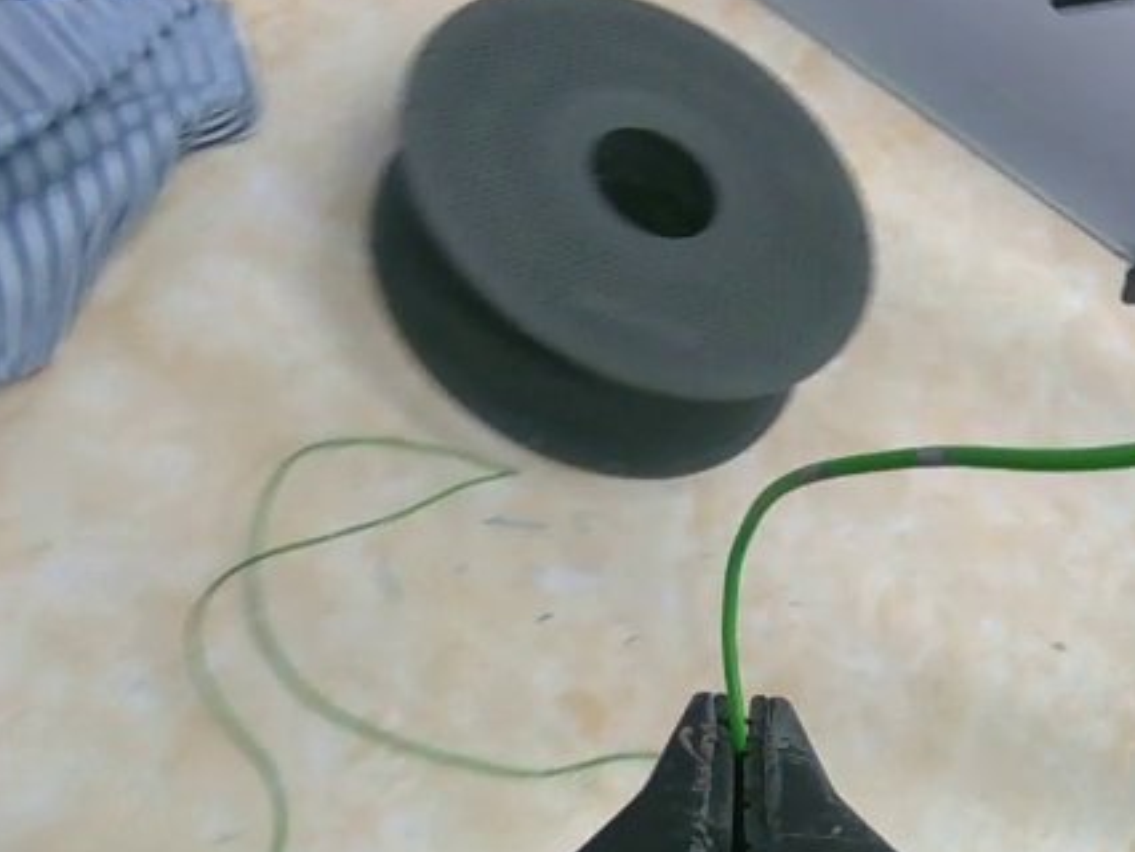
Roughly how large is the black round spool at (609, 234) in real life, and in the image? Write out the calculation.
Real size ~ 18.0 cm
Edges: (408, 83), (802, 379)
Size in pixels = sqrt((802 - 408)**2 + (379 - 83)**2) = 493 px
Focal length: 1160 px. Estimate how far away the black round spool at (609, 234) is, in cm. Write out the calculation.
Depth = focal length * real size / size in pixels = 1160 * 18.0 / 493 = 42.4 cm
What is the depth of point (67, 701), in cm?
35.0
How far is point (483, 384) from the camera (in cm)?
43.6
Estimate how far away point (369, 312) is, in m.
0.452
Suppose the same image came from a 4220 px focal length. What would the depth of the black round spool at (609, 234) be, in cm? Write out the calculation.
Depth = focal length * real size / size in pixels = 4220 * 18.0 / 493 = 154.1 cm
